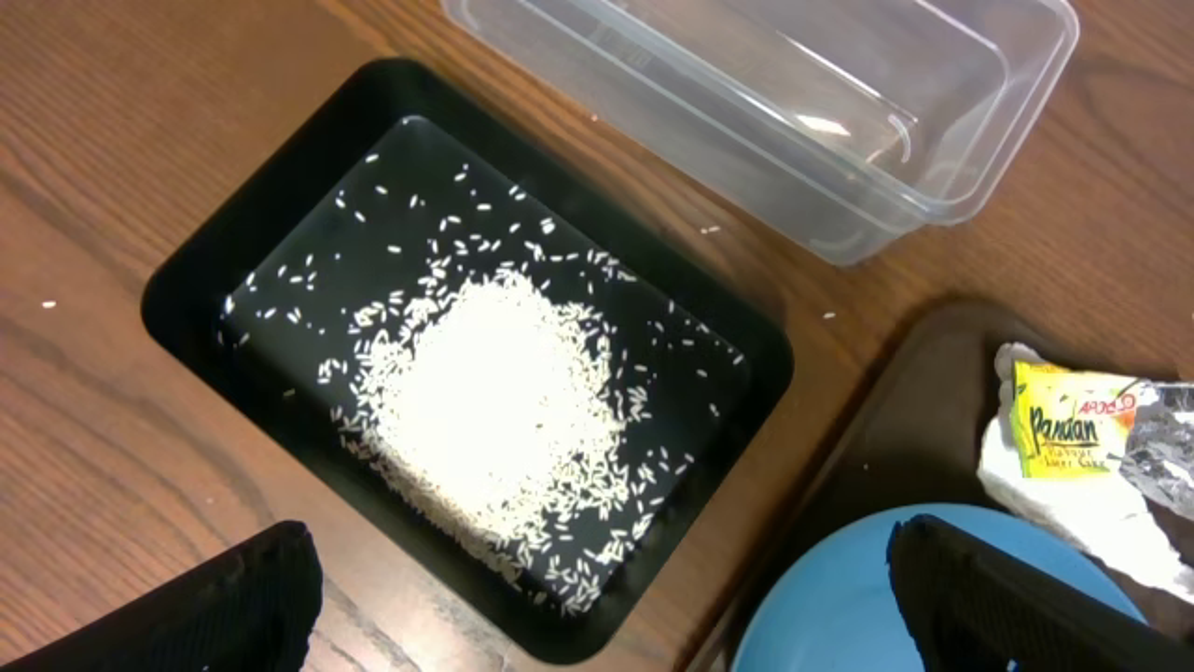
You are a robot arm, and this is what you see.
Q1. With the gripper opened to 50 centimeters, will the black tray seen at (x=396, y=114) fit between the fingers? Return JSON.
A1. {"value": true}

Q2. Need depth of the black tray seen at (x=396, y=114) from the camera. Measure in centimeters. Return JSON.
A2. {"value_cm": 34.2}

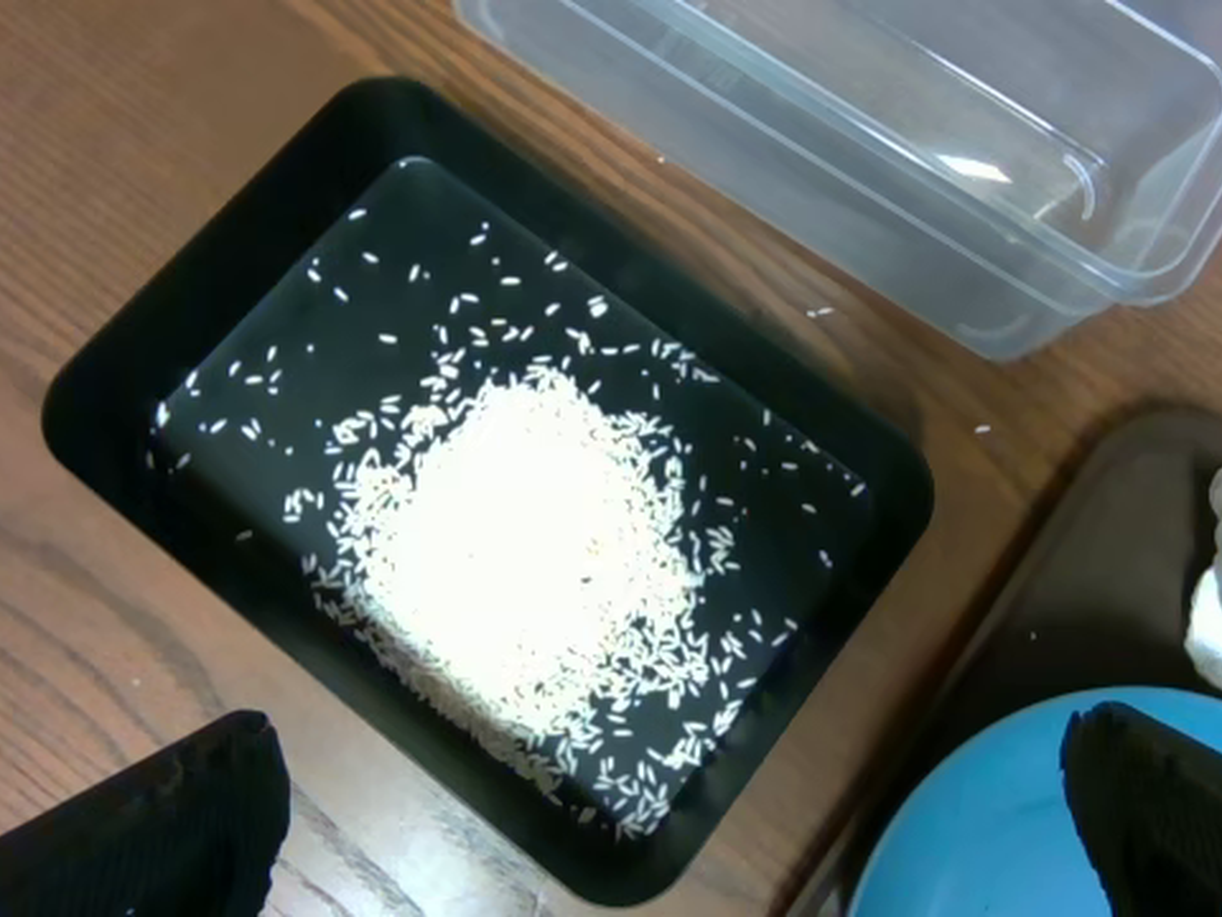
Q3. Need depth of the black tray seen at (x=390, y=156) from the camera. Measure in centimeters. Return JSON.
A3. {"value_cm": 34.2}

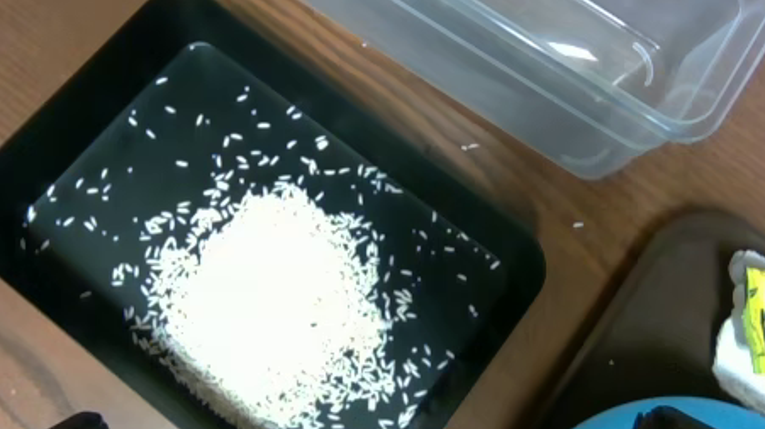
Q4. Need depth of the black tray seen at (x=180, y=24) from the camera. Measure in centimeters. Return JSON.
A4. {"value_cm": 33.1}

